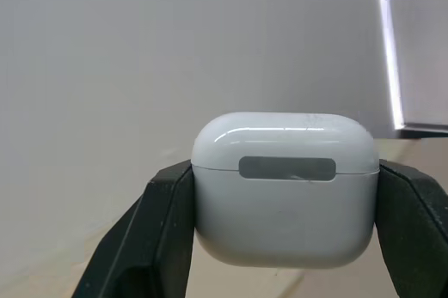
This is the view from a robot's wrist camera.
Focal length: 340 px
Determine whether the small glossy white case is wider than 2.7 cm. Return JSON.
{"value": true}
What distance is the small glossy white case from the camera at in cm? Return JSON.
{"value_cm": 8.6}
